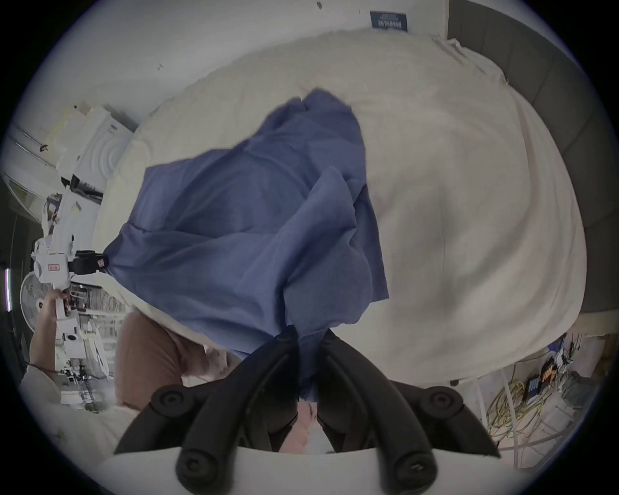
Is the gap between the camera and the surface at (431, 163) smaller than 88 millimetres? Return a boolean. false
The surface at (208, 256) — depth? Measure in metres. 0.251 metres
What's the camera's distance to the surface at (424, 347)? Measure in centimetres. 17.1 centimetres
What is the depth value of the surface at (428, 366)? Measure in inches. 6.5 inches
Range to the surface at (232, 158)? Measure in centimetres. 27.9 centimetres
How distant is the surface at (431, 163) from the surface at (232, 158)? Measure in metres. 0.319 metres
